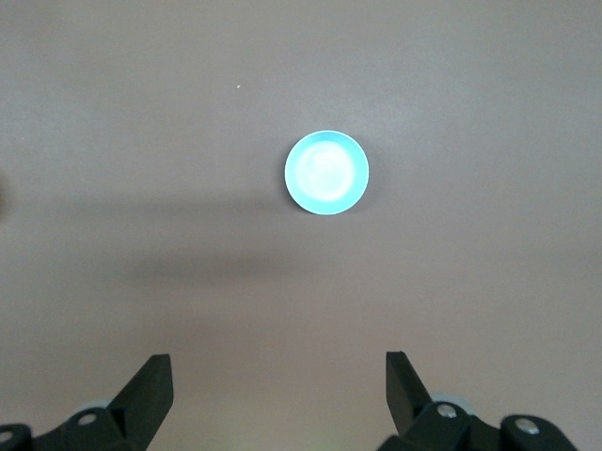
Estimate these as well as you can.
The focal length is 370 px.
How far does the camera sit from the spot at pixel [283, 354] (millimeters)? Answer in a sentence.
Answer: The camera is separated from the spot at pixel [283, 354] by 612 millimeters.
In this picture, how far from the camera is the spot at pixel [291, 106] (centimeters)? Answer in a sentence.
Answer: The estimated depth of the spot at pixel [291, 106] from the camera is 53.9 centimeters.
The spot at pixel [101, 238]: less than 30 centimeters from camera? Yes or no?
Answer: no
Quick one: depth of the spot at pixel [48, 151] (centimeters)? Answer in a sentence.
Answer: The range from the camera to the spot at pixel [48, 151] is 54.5 centimeters.
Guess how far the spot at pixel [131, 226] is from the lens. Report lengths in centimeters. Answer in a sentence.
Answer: The distance between the lens and the spot at pixel [131, 226] is 56.8 centimeters.
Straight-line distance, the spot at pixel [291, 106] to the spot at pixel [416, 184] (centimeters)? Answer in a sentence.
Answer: The direct distance between the spot at pixel [291, 106] and the spot at pixel [416, 184] works out to 22.5 centimeters.
